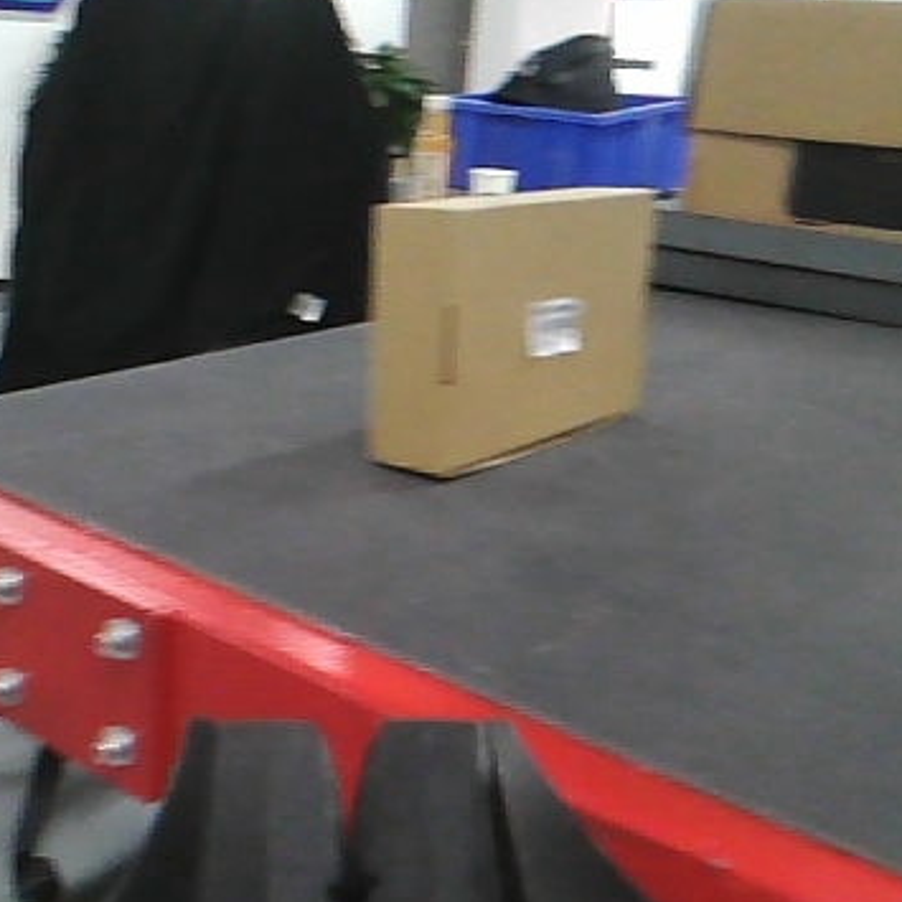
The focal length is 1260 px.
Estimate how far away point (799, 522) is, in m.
0.683
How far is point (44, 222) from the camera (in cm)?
175.6
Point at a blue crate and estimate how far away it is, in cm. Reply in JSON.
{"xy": [560, 148], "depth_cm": 209.0}
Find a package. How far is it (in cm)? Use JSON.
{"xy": [509, 301], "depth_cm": 72.9}
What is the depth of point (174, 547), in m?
0.611
